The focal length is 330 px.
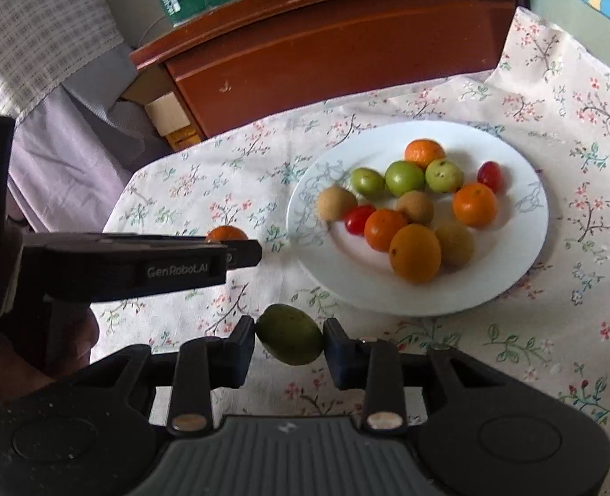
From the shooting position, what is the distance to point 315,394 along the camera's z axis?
18.1 centimetres

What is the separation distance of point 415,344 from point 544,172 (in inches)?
7.52

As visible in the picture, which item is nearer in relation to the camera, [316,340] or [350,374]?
[350,374]

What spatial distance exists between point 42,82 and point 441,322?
0.657 meters

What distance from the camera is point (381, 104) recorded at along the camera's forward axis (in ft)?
1.161

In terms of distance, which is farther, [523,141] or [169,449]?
[523,141]

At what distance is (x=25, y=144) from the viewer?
43.1 centimetres

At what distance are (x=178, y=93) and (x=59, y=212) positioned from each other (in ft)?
1.271

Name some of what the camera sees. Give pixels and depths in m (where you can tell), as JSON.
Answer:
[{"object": "mandarin", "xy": [226, 233]}, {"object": "green fruit", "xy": [290, 335], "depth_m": 0.130}]

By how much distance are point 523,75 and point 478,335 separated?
0.985ft

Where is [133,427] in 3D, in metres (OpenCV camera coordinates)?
(-0.032, 0.034, 0.050)

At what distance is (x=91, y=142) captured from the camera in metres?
0.477

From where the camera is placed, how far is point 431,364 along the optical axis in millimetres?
80

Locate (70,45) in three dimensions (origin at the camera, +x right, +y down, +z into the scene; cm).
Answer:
(-40.8, -36.0, 39.4)

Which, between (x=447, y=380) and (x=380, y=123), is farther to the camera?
(x=380, y=123)

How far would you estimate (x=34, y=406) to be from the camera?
4.7cm

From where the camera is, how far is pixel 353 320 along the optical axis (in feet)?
0.671

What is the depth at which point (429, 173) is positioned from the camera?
8.82 inches
